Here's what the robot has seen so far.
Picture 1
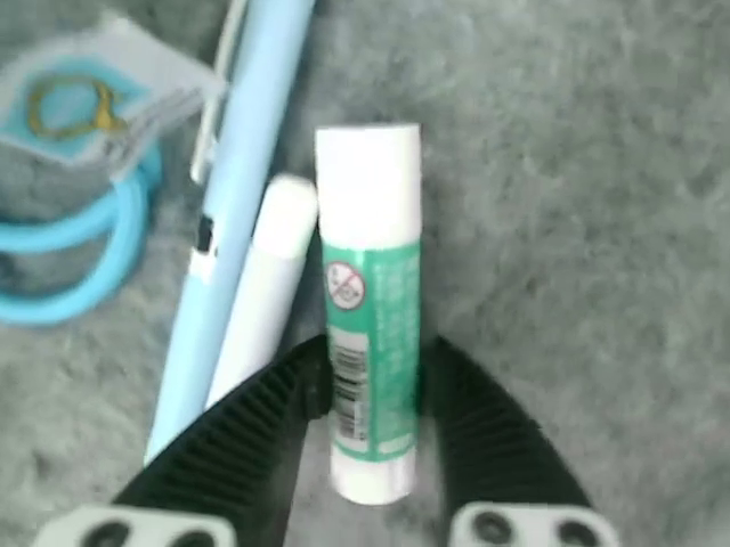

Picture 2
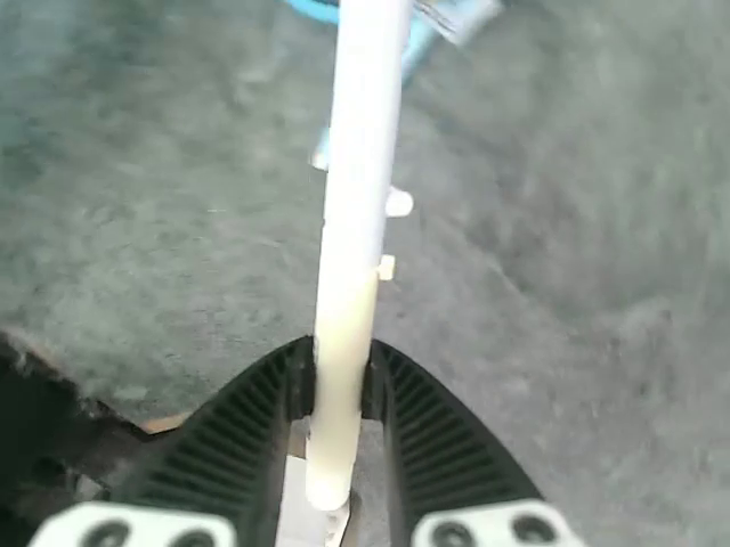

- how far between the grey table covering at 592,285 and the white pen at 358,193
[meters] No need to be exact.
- 0.17 m
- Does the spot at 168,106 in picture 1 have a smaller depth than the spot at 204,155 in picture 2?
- yes
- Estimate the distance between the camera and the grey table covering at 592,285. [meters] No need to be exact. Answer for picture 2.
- 0.23 m
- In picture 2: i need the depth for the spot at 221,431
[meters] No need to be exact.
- 0.09 m
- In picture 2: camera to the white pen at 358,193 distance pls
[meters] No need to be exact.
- 0.10 m
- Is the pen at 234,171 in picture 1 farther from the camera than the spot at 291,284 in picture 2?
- no
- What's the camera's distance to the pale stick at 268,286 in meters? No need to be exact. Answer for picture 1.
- 0.11 m
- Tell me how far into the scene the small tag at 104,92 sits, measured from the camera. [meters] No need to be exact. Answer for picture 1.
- 0.07 m
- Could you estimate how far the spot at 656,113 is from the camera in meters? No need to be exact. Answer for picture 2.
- 0.21 m
